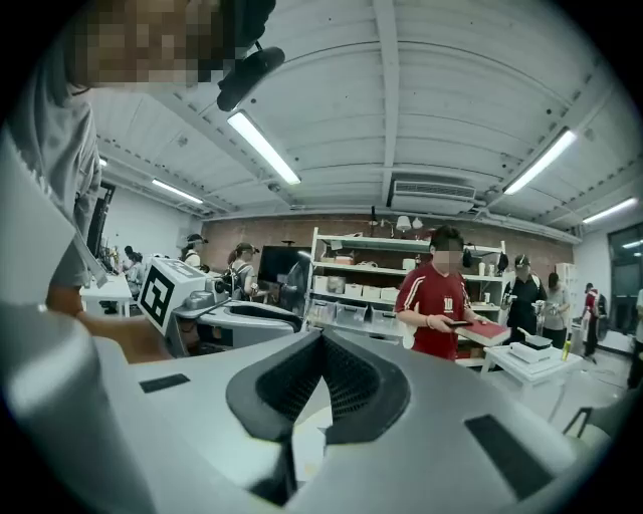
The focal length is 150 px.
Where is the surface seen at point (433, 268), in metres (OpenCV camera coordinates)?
(0.694, 0.066, 0.823)

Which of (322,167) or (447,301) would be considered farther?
(322,167)

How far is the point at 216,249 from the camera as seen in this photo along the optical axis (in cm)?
395.6

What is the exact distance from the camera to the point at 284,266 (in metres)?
2.780

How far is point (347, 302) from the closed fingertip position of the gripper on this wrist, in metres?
2.326

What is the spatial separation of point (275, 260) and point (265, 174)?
1.595 metres

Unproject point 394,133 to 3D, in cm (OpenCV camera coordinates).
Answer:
(68.4, -119.3, 112.0)

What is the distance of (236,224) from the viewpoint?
3.835 metres

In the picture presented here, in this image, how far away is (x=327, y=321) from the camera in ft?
6.726

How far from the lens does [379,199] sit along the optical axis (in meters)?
2.715

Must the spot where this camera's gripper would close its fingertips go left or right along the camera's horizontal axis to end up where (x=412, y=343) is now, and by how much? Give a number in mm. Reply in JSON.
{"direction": "right", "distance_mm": 597}

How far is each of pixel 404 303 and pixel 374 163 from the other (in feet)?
6.221

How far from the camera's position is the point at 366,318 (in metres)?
2.106

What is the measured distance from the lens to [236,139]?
1539 millimetres

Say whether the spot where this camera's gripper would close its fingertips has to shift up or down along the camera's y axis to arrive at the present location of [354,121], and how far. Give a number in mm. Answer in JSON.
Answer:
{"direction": "up", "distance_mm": 1481}

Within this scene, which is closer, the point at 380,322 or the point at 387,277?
the point at 380,322

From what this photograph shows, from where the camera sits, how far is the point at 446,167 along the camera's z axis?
1.545 m

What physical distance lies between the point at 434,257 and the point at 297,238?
8.669ft

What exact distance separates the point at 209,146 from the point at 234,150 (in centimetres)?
42.7

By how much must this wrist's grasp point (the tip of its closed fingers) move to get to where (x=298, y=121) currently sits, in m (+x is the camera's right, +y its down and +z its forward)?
(-0.249, -1.537, 1.206)

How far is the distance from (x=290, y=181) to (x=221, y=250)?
10.641 feet

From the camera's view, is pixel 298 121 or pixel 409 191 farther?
pixel 409 191

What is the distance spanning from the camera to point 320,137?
151.5 centimetres

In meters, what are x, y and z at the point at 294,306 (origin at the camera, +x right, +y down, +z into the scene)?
(-0.286, 0.506, 1.520)

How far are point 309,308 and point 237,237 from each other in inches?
115.13

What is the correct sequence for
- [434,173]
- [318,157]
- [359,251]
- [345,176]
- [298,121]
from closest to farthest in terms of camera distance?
1. [298,121]
2. [434,173]
3. [318,157]
4. [345,176]
5. [359,251]

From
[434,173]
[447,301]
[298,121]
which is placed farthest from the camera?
[434,173]
